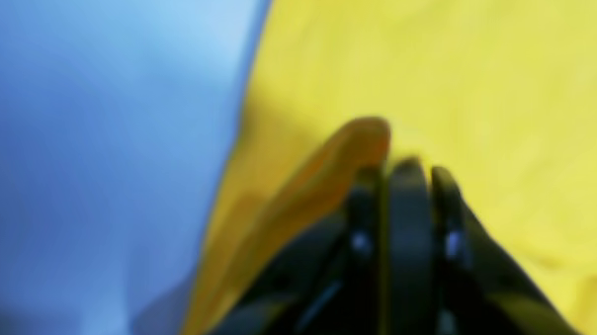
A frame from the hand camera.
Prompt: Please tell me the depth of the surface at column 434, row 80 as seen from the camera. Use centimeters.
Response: The surface at column 434, row 80 sits about 19 cm away.

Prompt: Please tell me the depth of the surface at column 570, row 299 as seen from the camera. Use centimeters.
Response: The surface at column 570, row 299 sits about 17 cm away.

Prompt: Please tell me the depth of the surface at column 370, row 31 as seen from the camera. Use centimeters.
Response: The surface at column 370, row 31 sits about 20 cm away.

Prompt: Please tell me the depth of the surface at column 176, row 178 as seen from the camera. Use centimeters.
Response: The surface at column 176, row 178 sits about 18 cm away.

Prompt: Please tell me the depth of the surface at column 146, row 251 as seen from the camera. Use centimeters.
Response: The surface at column 146, row 251 sits about 18 cm away.

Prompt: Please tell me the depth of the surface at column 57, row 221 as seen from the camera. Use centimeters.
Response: The surface at column 57, row 221 sits about 18 cm away.

